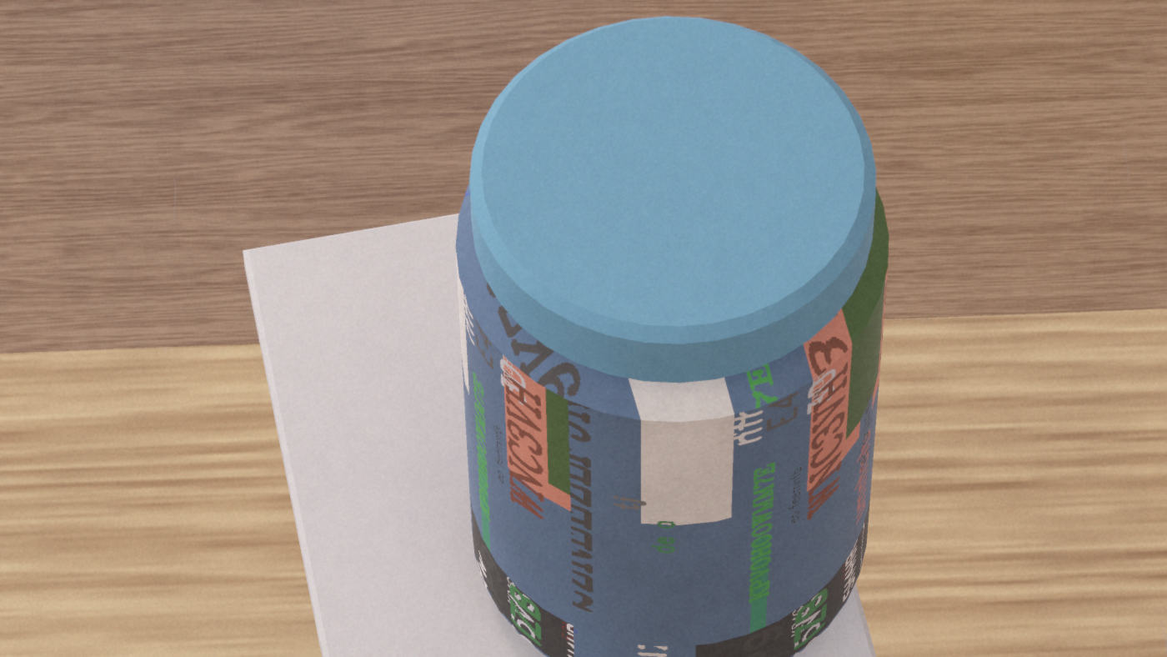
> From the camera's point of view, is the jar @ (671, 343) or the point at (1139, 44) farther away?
the point at (1139, 44)
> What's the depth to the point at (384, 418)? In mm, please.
850 millimeters
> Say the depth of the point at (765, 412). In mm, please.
742 millimeters
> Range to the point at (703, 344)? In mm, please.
726 millimeters
